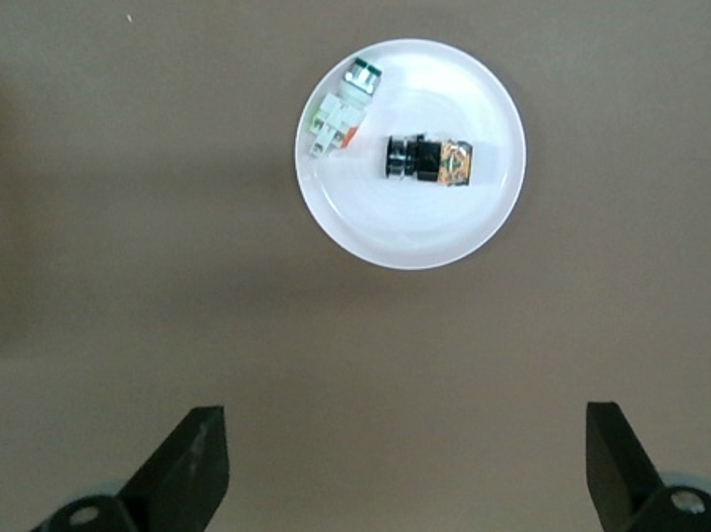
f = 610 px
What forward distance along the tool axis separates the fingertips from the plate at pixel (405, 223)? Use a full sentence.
Measured along the approach axis, the fingertips are short of the plate at pixel (405, 223) by 34.8 centimetres.

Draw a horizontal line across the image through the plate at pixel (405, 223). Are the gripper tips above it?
No.

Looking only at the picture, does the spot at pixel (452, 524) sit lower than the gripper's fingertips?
Yes.

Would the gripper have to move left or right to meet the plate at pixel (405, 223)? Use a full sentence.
The plate at pixel (405, 223) is positioned to the gripper's left.

